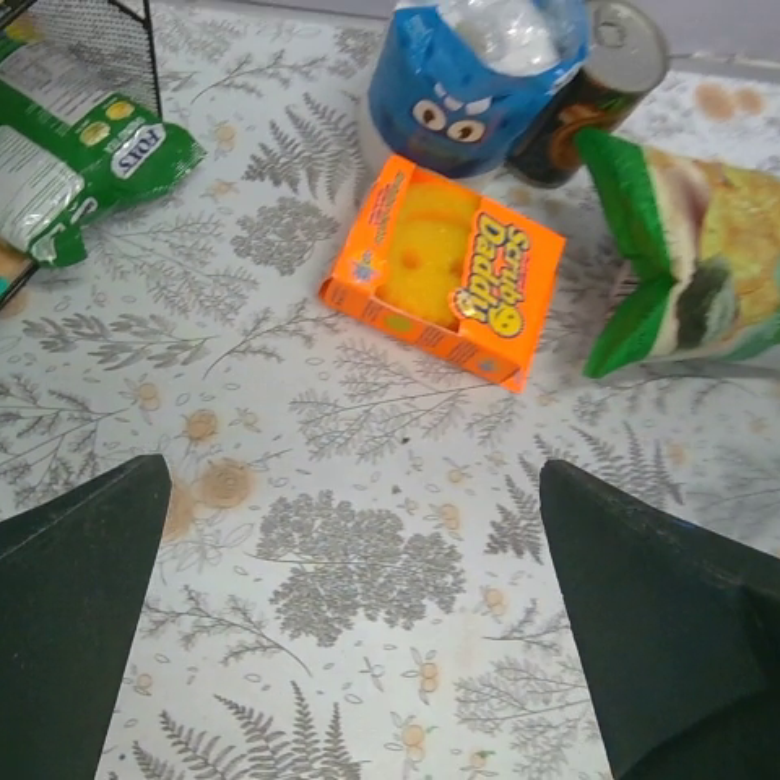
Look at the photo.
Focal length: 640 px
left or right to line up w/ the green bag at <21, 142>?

left

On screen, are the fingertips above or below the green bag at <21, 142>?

below

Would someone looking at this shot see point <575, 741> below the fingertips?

yes

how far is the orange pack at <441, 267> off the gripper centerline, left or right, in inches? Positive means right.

+2.1

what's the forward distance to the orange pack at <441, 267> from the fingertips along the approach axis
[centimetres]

24.7

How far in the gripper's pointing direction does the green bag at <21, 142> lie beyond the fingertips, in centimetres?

26.4

